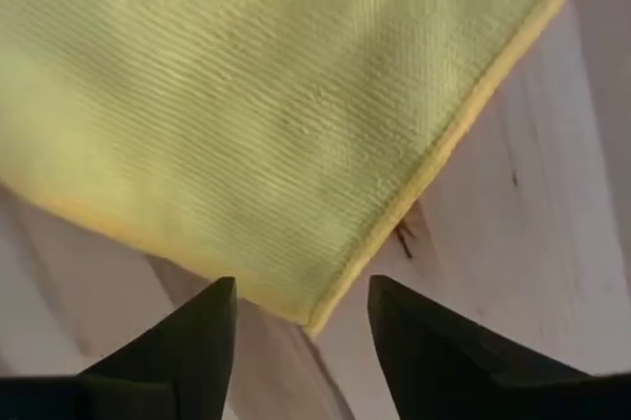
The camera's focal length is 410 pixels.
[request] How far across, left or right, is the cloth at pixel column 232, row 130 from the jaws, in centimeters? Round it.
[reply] Left: 2 cm
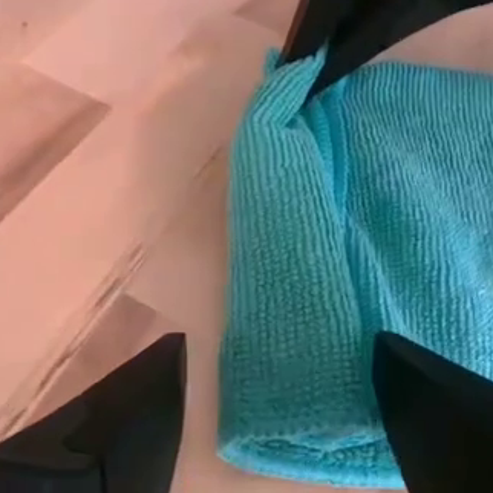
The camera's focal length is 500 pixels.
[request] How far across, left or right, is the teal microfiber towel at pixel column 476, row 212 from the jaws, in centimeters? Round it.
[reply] Right: 7 cm
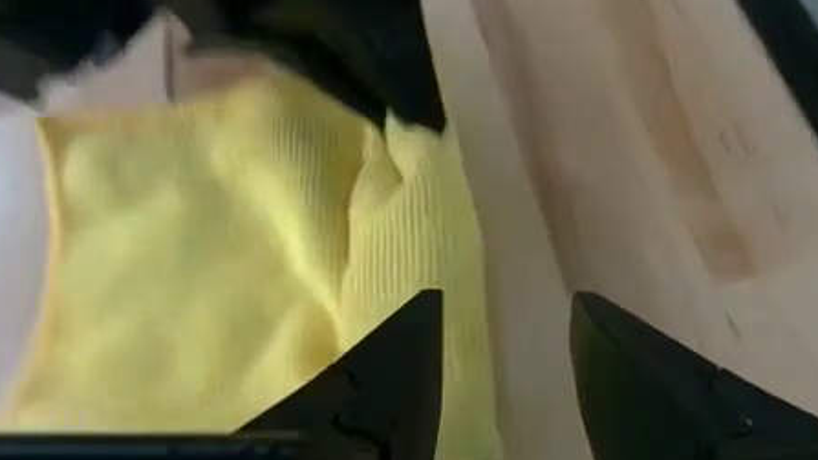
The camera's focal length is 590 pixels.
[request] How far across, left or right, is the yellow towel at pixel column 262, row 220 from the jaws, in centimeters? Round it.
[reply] Left: 8 cm
